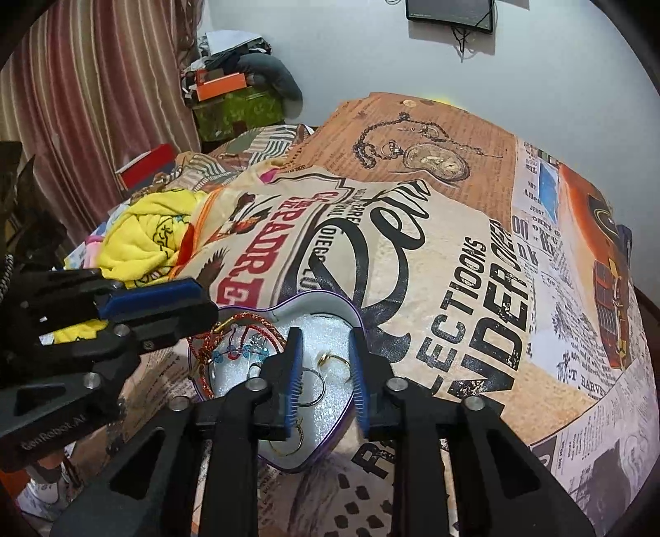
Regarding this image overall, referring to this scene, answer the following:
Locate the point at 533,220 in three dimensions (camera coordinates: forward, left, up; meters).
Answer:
(0.307, -0.350, 0.088)

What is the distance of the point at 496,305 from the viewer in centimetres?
15.0

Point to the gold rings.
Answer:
(334, 359)

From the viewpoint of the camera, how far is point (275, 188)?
0.394m

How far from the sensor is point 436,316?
156 mm

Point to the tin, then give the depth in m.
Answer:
[355, 314], 0.138 m

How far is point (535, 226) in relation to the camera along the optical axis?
0.296m

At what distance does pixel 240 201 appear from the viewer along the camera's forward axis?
0.351 m

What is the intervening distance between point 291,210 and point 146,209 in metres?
0.318

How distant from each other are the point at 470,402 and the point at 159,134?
6.316ft

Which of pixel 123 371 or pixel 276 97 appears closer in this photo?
pixel 123 371

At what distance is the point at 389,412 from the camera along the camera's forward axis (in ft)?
0.223

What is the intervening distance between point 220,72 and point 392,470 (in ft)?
5.420

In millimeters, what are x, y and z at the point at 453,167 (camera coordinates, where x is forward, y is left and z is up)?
(395, -242, 194)

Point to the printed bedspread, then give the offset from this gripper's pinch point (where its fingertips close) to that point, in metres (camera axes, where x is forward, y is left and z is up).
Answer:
(474,289), offset (0.030, -0.108, 0.025)

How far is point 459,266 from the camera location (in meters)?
0.174

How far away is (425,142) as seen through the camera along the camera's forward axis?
1.450 ft

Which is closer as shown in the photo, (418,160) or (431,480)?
(431,480)

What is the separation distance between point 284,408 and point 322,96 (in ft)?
5.353

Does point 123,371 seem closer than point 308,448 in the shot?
Yes
